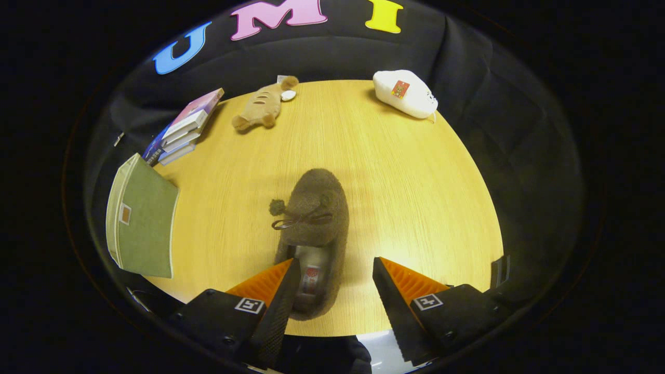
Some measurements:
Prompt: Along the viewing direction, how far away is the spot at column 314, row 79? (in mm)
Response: Somewhere near 555 mm.

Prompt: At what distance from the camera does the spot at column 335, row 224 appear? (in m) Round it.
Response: Its depth is about 0.20 m.

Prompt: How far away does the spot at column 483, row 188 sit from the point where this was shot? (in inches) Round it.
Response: Approximately 12 in.

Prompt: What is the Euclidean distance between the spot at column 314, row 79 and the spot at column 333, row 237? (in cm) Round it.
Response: ~71 cm

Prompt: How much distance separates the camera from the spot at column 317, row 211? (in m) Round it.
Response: Depth: 0.20 m.

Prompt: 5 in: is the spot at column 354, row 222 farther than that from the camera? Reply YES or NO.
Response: YES

